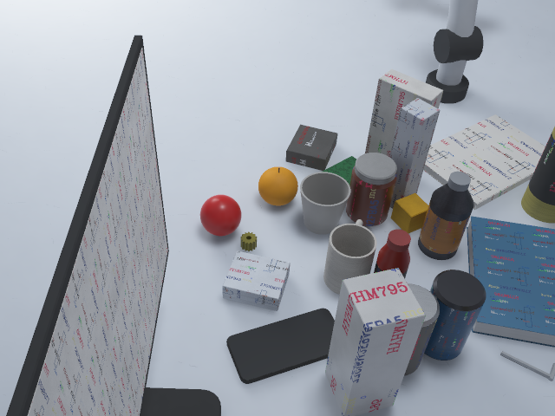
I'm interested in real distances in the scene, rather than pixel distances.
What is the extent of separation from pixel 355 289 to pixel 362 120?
2.045 ft

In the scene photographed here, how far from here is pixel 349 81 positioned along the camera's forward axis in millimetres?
1331

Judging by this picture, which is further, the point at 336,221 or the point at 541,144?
the point at 541,144

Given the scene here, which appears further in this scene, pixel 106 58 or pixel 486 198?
pixel 106 58

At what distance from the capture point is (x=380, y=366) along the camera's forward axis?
2.307 feet

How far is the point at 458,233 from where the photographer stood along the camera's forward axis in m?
0.935

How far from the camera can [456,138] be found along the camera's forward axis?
117.8 cm

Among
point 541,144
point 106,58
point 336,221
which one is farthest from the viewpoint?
point 106,58

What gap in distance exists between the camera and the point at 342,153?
1154 mm

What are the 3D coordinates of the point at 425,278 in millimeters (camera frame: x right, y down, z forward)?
(227, 109, 946)

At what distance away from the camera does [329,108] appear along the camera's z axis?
4.122 feet

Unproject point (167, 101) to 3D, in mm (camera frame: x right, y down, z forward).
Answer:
(-227, -220, 1252)

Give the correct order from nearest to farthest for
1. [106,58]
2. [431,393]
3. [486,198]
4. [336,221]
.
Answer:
[431,393] < [336,221] < [486,198] < [106,58]

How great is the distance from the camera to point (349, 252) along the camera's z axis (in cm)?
94.3

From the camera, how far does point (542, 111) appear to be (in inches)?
50.36

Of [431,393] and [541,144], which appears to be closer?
[431,393]

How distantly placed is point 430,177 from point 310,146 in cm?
22.4

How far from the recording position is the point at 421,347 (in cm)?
77.6

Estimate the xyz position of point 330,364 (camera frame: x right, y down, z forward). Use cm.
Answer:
(6.8, 20.1, 78.7)

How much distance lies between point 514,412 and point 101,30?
47.15 inches

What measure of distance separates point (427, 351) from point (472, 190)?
0.354m

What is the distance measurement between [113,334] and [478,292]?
472mm

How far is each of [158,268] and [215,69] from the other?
71.8 centimetres
